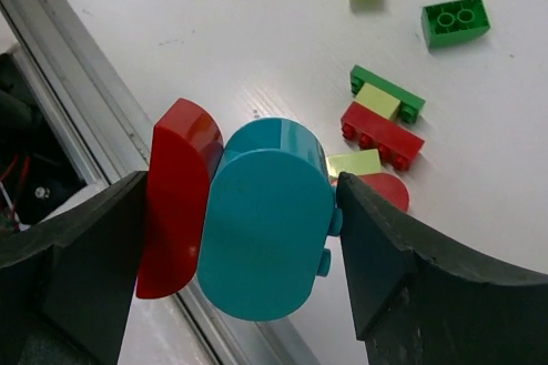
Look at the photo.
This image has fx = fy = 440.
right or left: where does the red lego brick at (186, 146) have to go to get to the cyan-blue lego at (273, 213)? right
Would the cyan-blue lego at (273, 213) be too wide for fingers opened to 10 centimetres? no
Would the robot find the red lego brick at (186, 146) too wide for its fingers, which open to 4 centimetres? no
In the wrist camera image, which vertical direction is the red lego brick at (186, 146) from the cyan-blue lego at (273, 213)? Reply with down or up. up
